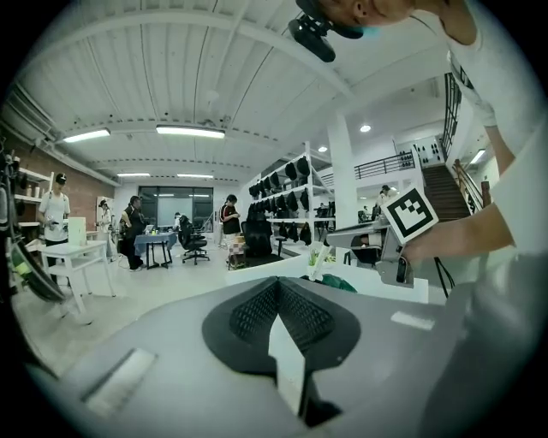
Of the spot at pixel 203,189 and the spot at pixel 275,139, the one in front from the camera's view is the spot at pixel 275,139.
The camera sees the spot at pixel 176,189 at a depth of 4.00 m.
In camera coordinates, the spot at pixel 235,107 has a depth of 1.68 m.
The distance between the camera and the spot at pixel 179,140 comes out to 2.26 m.
